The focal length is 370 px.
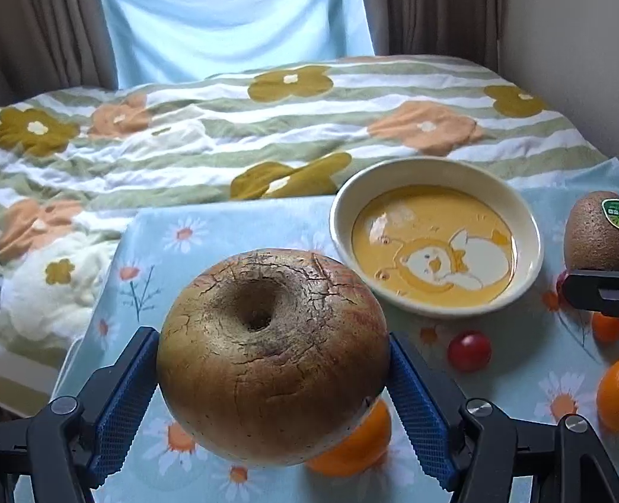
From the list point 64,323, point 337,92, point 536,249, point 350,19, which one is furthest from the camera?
point 350,19

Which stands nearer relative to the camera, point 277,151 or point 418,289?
point 418,289

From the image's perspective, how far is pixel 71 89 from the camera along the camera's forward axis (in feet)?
3.777

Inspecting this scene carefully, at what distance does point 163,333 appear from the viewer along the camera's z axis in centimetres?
10.0

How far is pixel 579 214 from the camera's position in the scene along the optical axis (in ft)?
0.474

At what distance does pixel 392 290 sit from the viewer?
0.299m

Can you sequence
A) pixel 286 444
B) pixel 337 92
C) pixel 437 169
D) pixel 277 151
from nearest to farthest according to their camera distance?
pixel 286 444, pixel 437 169, pixel 277 151, pixel 337 92

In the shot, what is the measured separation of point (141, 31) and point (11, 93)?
648 mm

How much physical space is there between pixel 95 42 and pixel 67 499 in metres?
1.662

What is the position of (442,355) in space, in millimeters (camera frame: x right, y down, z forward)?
(103, 79, 261)

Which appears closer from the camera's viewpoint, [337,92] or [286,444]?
[286,444]

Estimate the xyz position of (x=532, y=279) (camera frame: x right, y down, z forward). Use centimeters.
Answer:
(18.0, 2.4, 25.4)

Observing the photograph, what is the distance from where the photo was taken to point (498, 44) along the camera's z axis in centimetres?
120.1

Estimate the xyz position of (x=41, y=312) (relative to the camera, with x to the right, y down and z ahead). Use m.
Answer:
(-0.482, 0.118, 0.528)

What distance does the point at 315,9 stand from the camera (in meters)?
1.294

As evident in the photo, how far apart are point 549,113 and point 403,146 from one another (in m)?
0.500

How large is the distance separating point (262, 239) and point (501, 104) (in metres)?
0.919

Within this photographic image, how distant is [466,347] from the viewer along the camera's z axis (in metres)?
0.237

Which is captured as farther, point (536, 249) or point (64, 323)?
point (64, 323)

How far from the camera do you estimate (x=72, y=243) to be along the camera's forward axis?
2.142 ft

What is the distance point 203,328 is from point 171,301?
0.247 meters

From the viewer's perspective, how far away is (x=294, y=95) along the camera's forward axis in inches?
39.01

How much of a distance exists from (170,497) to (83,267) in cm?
54.0
